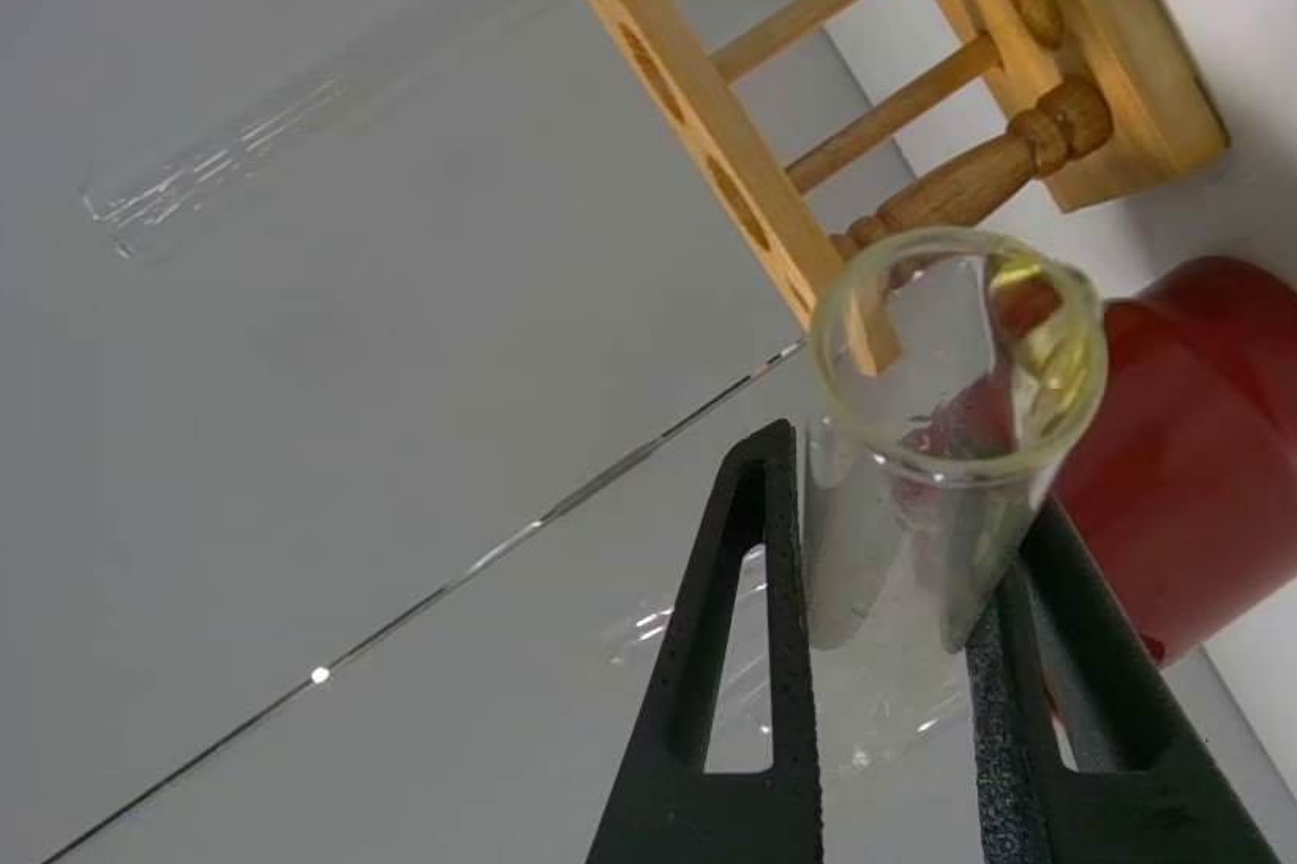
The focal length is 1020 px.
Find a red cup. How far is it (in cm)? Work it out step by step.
Location: (1233, 452)
Endpoints: (1124, 301), (1296, 573)
Size in pixels = √((1296 − 1124)² + (573 − 301)²) = 322 px
Actual size ≈ 7.1 cm
Distance from the camera = focal length × actual size ÷ size in pixels = 1020 × 7.1 ÷ 322 = 22.5 cm
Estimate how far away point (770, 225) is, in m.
0.193
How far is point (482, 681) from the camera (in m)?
0.430
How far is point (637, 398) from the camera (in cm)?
41.6
